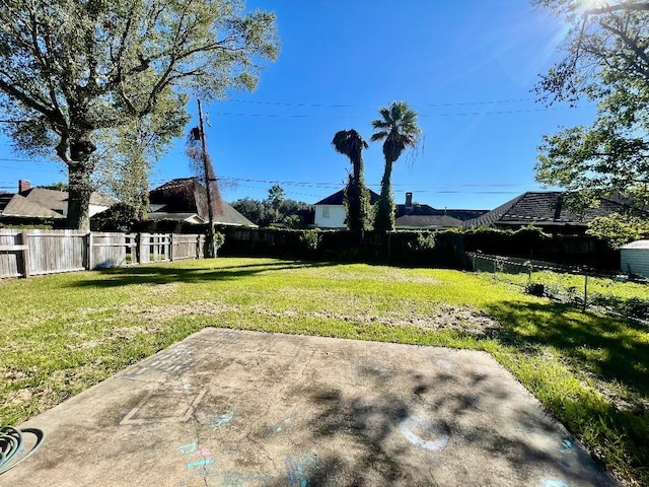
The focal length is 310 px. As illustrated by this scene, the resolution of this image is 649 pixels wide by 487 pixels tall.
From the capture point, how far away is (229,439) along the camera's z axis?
2025mm

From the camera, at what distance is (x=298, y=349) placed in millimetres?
3740

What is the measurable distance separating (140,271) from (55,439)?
1019cm

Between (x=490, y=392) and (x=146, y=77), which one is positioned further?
(x=146, y=77)

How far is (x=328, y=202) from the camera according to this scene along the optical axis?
116ft

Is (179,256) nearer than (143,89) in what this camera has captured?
No

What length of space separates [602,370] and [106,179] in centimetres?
1466

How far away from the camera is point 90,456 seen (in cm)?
184

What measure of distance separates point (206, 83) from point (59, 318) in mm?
13073

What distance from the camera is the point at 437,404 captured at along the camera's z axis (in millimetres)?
2551

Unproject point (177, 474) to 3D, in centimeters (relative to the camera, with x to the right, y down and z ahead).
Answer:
(-80, 126, 171)

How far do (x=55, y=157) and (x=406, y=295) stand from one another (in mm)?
13448

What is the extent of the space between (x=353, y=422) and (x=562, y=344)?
3.66 m

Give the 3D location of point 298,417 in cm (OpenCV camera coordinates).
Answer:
(-19, 127, 229)

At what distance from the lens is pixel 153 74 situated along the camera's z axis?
1288cm

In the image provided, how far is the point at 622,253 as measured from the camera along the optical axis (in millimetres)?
14820

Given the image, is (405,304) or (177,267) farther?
(177,267)

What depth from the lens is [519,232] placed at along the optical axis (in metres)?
16.3

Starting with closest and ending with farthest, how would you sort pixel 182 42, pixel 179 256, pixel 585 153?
pixel 585 153
pixel 182 42
pixel 179 256

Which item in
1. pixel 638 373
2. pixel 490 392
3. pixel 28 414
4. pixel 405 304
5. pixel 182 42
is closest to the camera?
pixel 28 414

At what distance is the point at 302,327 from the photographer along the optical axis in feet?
15.4

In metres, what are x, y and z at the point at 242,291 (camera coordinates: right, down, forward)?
(-1.94, 1.14, 7.46)

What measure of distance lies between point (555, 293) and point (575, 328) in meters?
3.63
